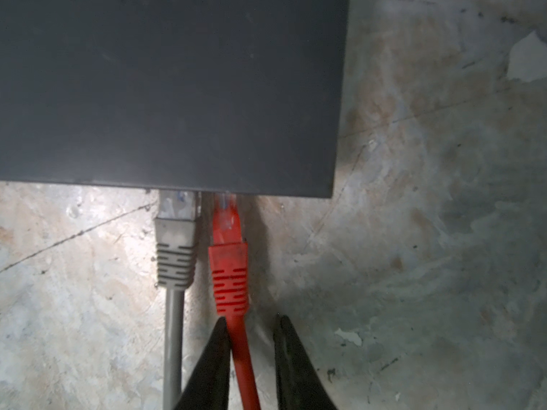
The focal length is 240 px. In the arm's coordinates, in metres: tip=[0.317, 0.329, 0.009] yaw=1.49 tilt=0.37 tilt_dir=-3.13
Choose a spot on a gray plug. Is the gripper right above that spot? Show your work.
Gray plug: at (176, 258)
Where the gripper would land: (249, 329)
Error right in the picture ≈ -0.022 m
Error up in the picture ≈ 0.032 m
Picture right, in the arm's axes = (cos(yaw), sin(yaw)) = (cos(1.49), sin(1.49)) = (0.081, 0.997)
Picture up, in the arm's axes = (-sin(yaw), cos(yaw)) = (-0.997, 0.081)
Move = error right * picture right + error up * picture up = -0.022 * (0.081, 0.997) + 0.032 * (-0.997, 0.081) = (-0.034, -0.019) m
Target = tip + move = (0.317, 0.329) + (-0.034, -0.019) = (0.283, 0.310) m
Length of the move = sqrt((-0.034)^2 + (-0.019)^2) = 0.039 m
Lined up (within 0.02 m)? 0.039 >= 0.02, so no
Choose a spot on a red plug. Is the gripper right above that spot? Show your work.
Red plug: at (228, 272)
Where the gripper would land: (249, 329)
Error right in the picture ≈ -0.006 m
Error up in the picture ≈ 0.025 m
Picture right, in the arm's axes = (cos(yaw), sin(yaw)) = (cos(1.49), sin(1.49)) = (0.081, 0.997)
Picture up, in the arm's axes = (-sin(yaw), cos(yaw)) = (-0.997, 0.081)
Move = error right * picture right + error up * picture up = -0.006 * (0.081, 0.997) + 0.025 * (-0.997, 0.081) = (-0.025, -0.004) m
Target = tip + move = (0.317, 0.329) + (-0.025, -0.004) = (0.292, 0.325) m
Length of the move = sqrt((-0.025)^2 + (-0.004)^2) = 0.025 m
Lined up (within 0.02 m)? 0.025 >= 0.02, so no
